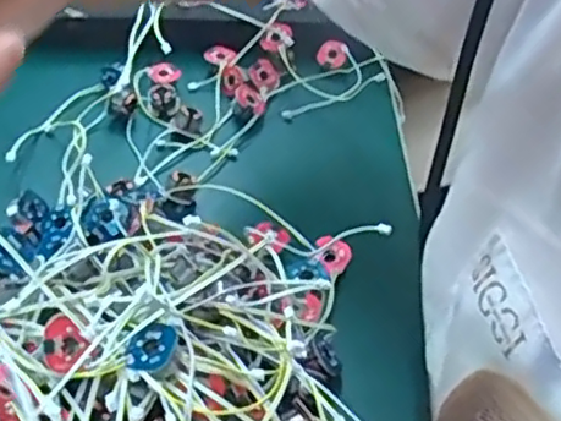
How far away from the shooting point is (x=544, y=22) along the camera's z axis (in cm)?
24.7

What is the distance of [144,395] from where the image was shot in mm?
275

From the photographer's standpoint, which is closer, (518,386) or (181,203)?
(518,386)

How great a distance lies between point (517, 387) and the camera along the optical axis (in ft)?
0.806

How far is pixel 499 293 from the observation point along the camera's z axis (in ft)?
0.828

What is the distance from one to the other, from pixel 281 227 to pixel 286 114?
116 mm

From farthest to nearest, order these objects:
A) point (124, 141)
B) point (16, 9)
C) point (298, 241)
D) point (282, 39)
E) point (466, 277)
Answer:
point (282, 39)
point (124, 141)
point (298, 241)
point (466, 277)
point (16, 9)

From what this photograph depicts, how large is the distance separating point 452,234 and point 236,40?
0.280 m

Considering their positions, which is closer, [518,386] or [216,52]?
[518,386]

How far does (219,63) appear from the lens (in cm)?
51.4

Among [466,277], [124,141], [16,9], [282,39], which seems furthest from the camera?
[282,39]

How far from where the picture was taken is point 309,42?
0.526 m

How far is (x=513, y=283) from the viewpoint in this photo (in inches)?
9.80

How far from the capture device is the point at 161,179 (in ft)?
1.432

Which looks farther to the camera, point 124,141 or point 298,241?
point 124,141

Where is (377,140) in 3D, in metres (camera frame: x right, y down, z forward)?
(0.061, -0.044, 0.487)

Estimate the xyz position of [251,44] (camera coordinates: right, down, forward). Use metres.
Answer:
(-0.020, -0.110, 0.512)

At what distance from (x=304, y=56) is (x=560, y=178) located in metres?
0.313

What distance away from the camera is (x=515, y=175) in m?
0.256

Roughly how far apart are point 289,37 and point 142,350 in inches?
11.42

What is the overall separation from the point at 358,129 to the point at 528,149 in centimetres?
24.4

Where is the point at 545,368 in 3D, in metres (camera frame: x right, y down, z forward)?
(0.079, 0.047, 0.229)

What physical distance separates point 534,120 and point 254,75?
0.273 meters
